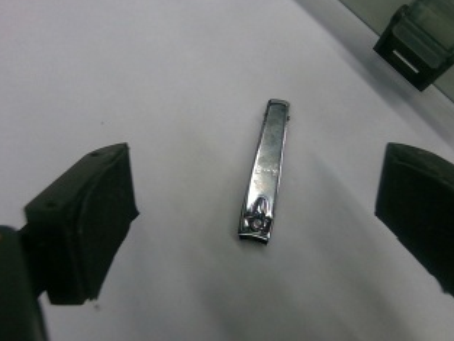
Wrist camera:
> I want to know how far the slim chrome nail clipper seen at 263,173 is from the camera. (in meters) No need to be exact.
0.12 meters or so.
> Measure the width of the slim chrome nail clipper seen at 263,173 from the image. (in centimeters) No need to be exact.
I'd put it at 1 centimeter.
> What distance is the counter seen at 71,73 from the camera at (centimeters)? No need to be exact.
Approximately 14 centimeters.
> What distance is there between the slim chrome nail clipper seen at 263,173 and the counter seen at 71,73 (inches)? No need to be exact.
4 inches
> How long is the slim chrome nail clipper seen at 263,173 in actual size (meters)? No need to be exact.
Best guess, 0.06 meters.
